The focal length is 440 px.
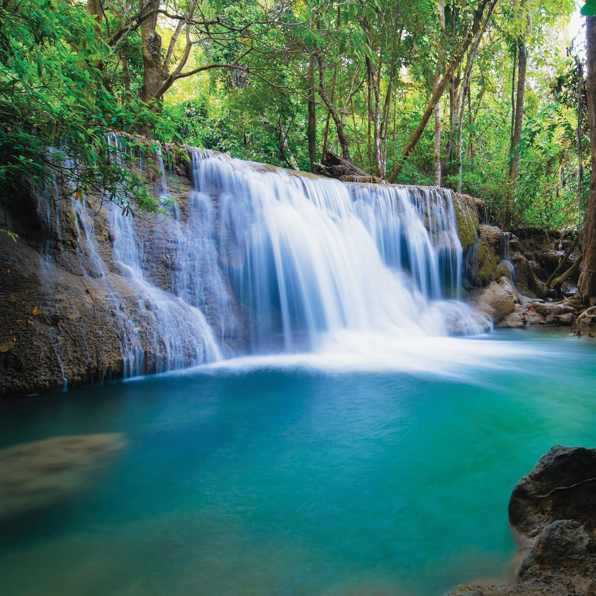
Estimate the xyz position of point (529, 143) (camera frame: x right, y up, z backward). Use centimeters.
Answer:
(681, 454, -1284)

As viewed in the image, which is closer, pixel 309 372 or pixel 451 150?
pixel 309 372

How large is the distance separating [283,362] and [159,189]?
12.4 ft

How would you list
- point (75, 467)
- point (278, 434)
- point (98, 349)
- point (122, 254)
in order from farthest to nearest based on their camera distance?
point (122, 254) → point (98, 349) → point (278, 434) → point (75, 467)

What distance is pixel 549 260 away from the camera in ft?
49.2

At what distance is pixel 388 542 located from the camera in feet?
7.82

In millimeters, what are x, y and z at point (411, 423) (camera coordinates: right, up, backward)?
(1092, -1209, -4203)

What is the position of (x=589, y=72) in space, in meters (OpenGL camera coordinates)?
(6.21, 4.80, -9.29)

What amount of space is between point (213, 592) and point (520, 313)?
11000mm

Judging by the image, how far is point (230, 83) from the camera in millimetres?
15242

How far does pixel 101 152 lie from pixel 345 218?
6.44 metres

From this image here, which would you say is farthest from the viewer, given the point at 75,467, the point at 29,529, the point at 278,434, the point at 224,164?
the point at 224,164

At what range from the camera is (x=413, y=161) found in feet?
53.8

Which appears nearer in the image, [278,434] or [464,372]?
[278,434]

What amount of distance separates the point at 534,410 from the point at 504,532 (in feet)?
8.38

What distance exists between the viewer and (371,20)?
11.1 m

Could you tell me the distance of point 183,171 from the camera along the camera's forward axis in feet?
27.0

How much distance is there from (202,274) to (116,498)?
505cm

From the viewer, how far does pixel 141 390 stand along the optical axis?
17.4 ft

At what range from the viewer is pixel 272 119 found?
1589 centimetres

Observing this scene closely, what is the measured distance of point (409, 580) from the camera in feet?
6.89

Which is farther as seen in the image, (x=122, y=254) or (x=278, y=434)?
(x=122, y=254)

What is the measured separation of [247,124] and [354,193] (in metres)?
7.62
